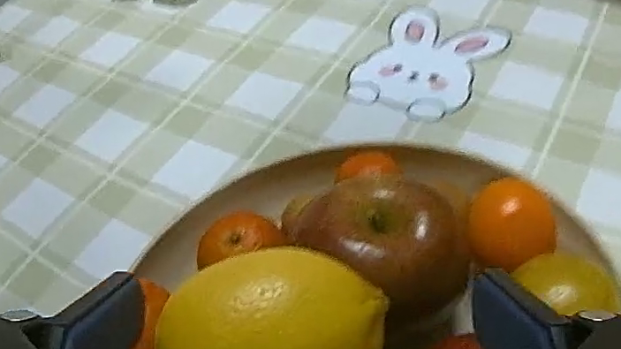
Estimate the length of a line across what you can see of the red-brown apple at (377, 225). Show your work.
Actual size ≈ 5.7 cm
Edge pixels: (332, 188), (460, 293)
Size in the image = √((460 − 332)² + (293 − 188)²) = 166 px
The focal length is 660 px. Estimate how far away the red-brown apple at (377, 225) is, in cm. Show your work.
Depth = focal length × actual size ÷ size in the image = 660 × 5.7 ÷ 166 = 22.7 cm
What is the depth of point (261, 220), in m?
0.26
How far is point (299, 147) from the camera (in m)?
0.34
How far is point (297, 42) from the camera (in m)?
0.41
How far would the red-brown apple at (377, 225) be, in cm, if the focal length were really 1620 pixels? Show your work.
Depth = focal length × actual size ÷ size in the image = 1620 × 5.7 ÷ 166 = 55.6 cm
